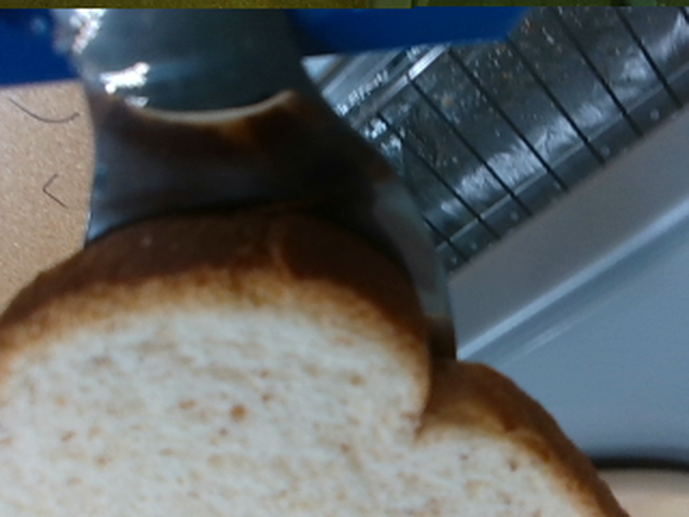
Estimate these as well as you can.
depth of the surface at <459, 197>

Its depth is about 14.2 inches.

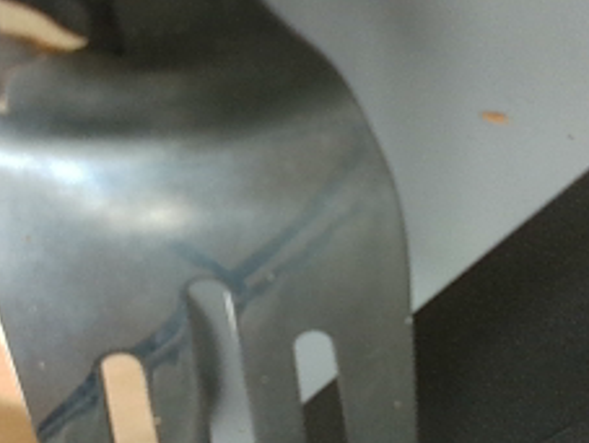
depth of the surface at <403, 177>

Its depth is about 7.3 inches.

